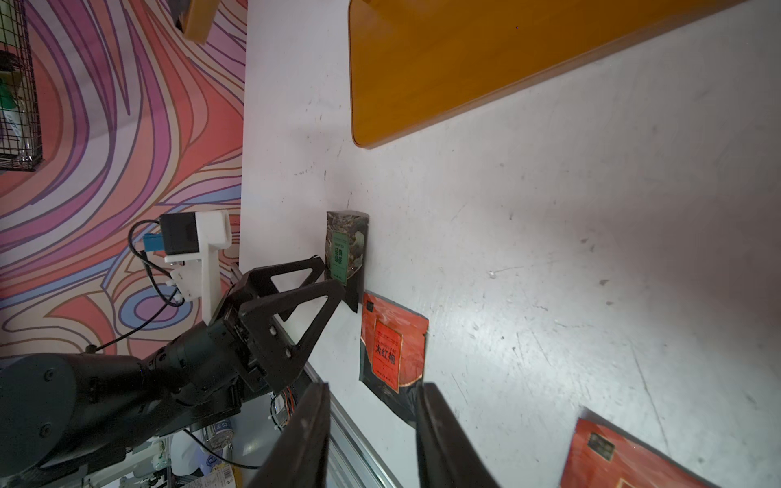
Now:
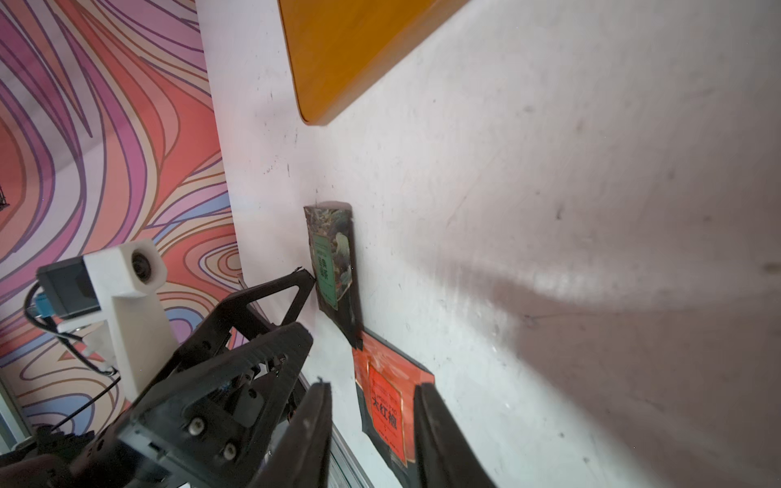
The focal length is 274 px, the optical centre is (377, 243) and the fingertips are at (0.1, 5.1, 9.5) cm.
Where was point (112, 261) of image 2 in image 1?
[214, 218]
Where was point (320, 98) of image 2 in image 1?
[374, 132]
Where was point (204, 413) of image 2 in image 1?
[276, 325]
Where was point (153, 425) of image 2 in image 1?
[249, 322]
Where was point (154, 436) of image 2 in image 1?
[248, 329]
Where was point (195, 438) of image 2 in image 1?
[273, 336]
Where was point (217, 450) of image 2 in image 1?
[283, 348]
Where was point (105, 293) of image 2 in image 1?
[204, 240]
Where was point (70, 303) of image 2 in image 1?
[176, 243]
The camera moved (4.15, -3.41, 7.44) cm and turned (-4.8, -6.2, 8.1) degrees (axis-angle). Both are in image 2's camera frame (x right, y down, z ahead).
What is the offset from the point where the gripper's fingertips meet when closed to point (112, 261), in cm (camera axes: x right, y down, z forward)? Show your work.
In image 1: (214, 218)
Lens distortion: small
With the camera's turn undone = (214, 218) rotated by (4.8, 6.2, -8.1) degrees = (247, 217)
Shift in x = 247 - 112 = 135 px
Pixels from centre = 247 - 377 = -130 px
Depth = (focal length * move right - pixels from centre * move ahead) / shift = (274 * 4.15 - (-130) * 7.44) / 135 = (1137.1 - (-967.2)) / 135 = 2104.3 / 135 = 15.6 cm
Right of the camera = (x - centre x) * depth / focal length = (112 - 377) * 15.6 / 274 = -15.1 cm
Down from the camera = (y - centre y) * depth / focal length = (261 - 243) * 15.6 / 274 = 1.0 cm
Offset = (right, down, depth) - fingertips = (-15.1, 1.0, 15.6) - (0.1, 5.1, 9.5) = (-15.2, -4.1, 6.1) cm
Between the fingers? no
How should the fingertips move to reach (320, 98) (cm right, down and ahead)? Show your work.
In image 1: (374, 132)
Lens distortion: small
With the camera's turn undone = (374, 132) rotated by (4.8, 6.2, -8.1) degrees = (386, 104)
Shift in x = 386 - 320 = 66 px
Pixels from centre = 386 - 377 = 9 px
Depth = (focal length * move right - pixels from centre * move ahead) / shift = (274 * 4.15 - 9 * 7.44) / 66 = (1137.1 - 66.96) / 66 = 1070.14 / 66 = 16.2 cm
Right of the camera: about -3.4 cm
Down from the camera: about -8.0 cm
Offset = (right, down, depth) - fingertips = (-3.4, -8.0, 16.2) - (0.1, 5.1, 9.5) = (-3.5, -13.1, 6.7) cm
Between the fingers? no
